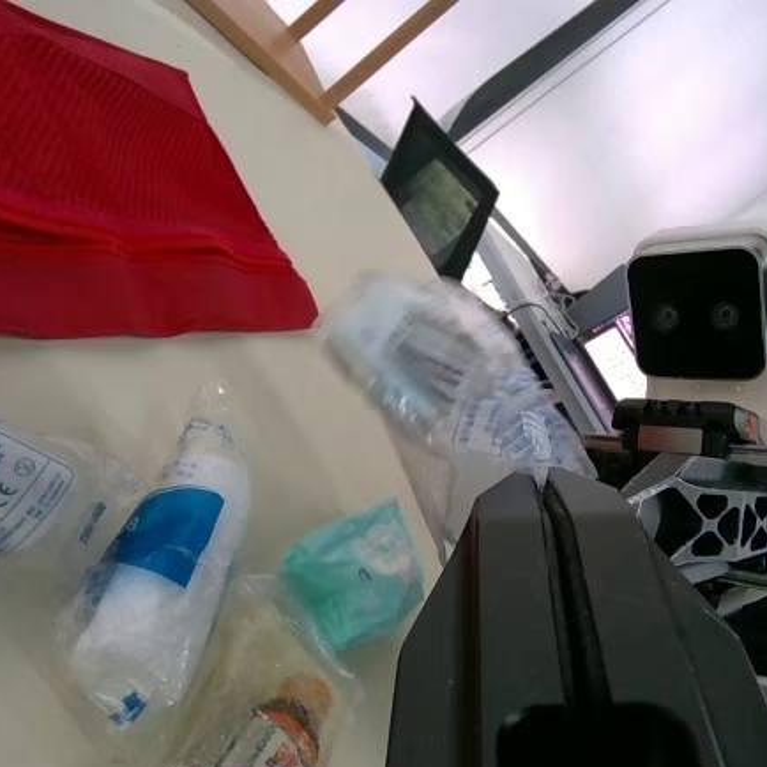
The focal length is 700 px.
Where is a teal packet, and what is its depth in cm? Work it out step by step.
Location: (354, 573)
Opposite edges: (332, 521), (376, 639)
Size in the image = √((376 - 332)² + (639 - 521)²) = 126 px
Real size ≈ 4.6 cm
Distance from the camera = focal length · real size / size in the image = 700 · 4.6 / 126 = 25.6 cm
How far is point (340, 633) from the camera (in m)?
0.242
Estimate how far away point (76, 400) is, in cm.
21.7
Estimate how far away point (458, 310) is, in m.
0.138
